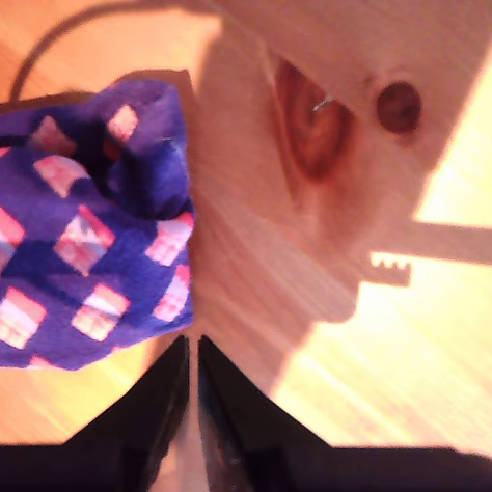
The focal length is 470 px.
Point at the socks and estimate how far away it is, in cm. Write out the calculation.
Position in the image: (24, 260)
Edge pixels: (20, 111), (20, 366)
Size in pixels = 366 - 111 = 255 px
True size ≈ 9.0 cm
Depth = focal length * true size / size in pixels = 470 * 9.0 / 255 = 16.6 cm
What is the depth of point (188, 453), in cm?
20.8
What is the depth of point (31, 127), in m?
0.163
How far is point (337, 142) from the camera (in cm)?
16.0
